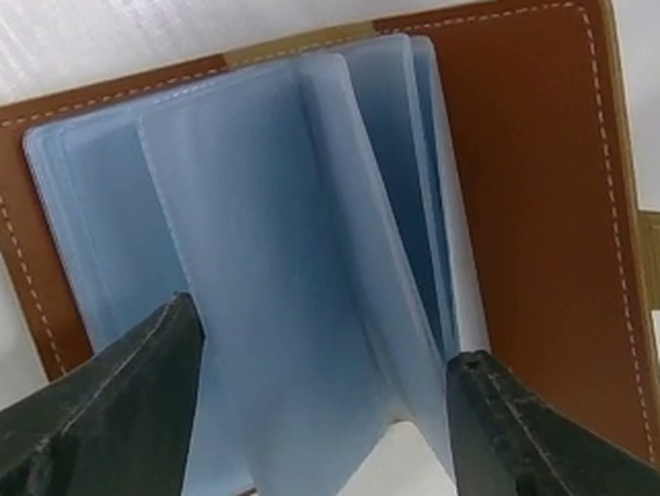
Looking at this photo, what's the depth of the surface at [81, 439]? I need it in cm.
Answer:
Approx. 9.6 cm.
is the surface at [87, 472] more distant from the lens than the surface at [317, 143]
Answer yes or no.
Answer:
No.
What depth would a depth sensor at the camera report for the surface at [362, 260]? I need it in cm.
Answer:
Approx. 15.3 cm.
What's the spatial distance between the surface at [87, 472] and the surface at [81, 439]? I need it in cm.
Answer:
Approx. 0.5 cm.
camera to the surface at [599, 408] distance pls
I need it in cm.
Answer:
Approx. 15.8 cm.
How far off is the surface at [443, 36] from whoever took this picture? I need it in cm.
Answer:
Approx. 14.8 cm.
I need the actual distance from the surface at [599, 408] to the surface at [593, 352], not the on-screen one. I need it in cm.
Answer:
Approx. 1.3 cm.
